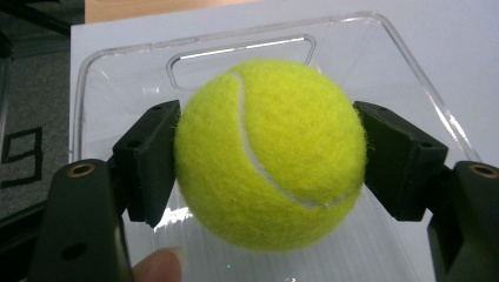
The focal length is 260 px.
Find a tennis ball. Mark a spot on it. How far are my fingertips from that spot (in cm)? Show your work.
Where the fingertips would meet: pixel (260, 130), depth ≈ 10.8 cm
Tennis ball: pixel (271, 138), depth ≈ 7.5 cm
Ahead = object depth − fingertip depth = 7.5 − 10.8 = -3.3 cm
Right of the fingertips ≈ 0.2 cm
Down from the fingertips ≈ 0.4 cm
Distance = √(ahead² + right² + down²) = √((-3.3)² + 0.2² + 0.4²) = 3.3 cm
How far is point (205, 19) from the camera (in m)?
0.240
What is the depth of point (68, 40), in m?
1.085
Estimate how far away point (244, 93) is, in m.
0.081
